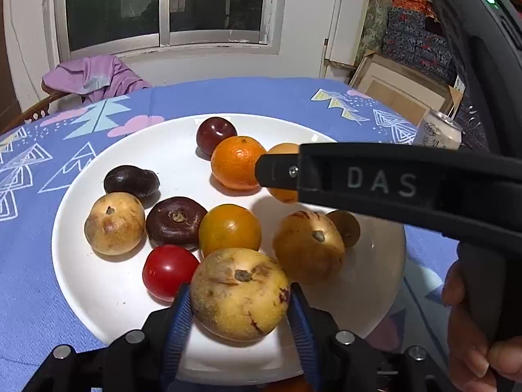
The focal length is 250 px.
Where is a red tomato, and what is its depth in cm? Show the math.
Location: (168, 270)
Edges: (147, 291), (186, 249)
Size in the image = √((186 - 147)² + (291 - 249)²) = 57 px
True size ≈ 3.1 cm
Distance from the camera = focal length × true size / size in the image = 250 × 3.1 / 57 = 13.6 cm
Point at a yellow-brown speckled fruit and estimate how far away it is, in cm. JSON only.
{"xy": [238, 293], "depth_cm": 10.5}
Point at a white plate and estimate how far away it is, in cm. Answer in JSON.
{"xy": [112, 284], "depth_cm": 14.0}
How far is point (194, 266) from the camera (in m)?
0.132
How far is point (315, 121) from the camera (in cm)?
34.3
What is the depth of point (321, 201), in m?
0.070
